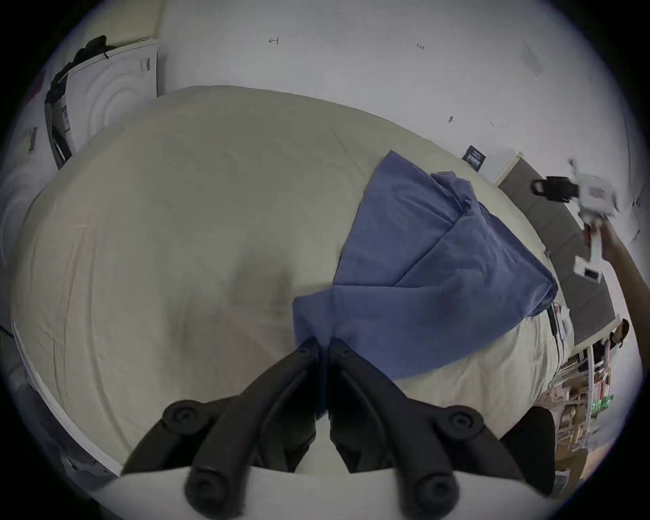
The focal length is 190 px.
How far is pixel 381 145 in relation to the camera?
0.411m

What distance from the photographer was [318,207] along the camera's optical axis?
211 mm

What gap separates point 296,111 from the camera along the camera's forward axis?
422mm

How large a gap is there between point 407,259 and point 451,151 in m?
1.139

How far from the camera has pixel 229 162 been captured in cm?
21.9

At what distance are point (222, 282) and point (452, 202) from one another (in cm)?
39.0

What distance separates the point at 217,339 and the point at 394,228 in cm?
22.4

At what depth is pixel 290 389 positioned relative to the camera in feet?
0.209

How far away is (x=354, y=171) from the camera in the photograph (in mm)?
283

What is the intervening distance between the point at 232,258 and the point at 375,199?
7.70 inches

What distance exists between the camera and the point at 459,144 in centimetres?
82.0

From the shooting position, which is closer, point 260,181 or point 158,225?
point 158,225

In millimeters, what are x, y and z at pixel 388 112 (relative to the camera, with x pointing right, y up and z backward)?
(319, 751, -748)

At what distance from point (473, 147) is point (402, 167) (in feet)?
3.482

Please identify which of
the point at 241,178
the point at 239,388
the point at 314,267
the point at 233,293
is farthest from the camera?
the point at 241,178

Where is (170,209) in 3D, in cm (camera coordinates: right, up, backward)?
(-16.4, 5.5, -15.6)

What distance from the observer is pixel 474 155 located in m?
0.855

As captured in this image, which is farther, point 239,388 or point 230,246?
point 230,246

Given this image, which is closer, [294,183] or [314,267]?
[314,267]

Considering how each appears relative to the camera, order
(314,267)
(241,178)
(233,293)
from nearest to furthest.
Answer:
(233,293) → (314,267) → (241,178)

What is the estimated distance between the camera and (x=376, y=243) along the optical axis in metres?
0.210

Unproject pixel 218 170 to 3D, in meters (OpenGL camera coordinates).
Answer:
(-0.137, 0.116, -0.204)
